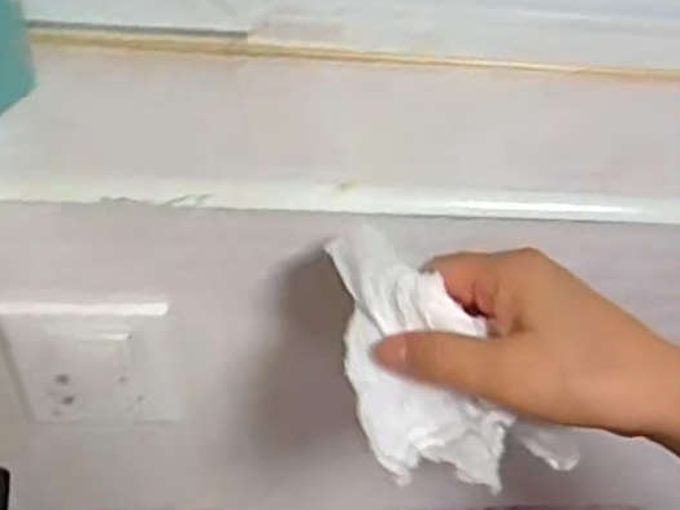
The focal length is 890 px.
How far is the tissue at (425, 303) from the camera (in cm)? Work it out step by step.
Edge pixels: (324, 250), (500, 485)
Physical size ≈ 12.0 cm
Apparent size = √((500 − 324)² + (485 − 250)²) = 294 px
Depth = focal length × physical size ÷ apparent size = 890 × 12.0 ÷ 294 = 36.3 cm
